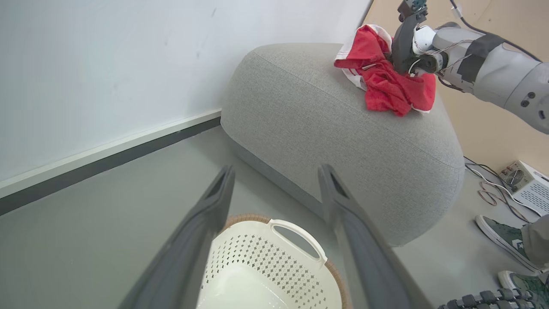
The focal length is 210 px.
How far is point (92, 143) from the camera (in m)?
0.411
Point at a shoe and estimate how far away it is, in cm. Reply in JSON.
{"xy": [504, 234], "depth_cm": 77.4}
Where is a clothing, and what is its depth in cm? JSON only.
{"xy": [399, 93], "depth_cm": 37.4}
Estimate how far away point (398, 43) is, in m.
0.347
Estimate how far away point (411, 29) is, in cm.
33.6
